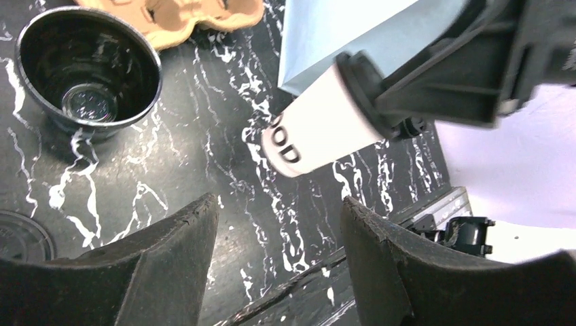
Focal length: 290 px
<question>Which side of the frame should the arm head for if it wants to avoid the dark cup: right or left?</question>
<answer>right</answer>
<question>Swinging the camera to the left, is the dark cup lost from view later or earlier than the middle of the current shot?</question>
<answer>later</answer>
<question>Turned upside down by a half turn, would the image show the bag seen at (386, 27) in its left half?</question>
<answer>yes</answer>
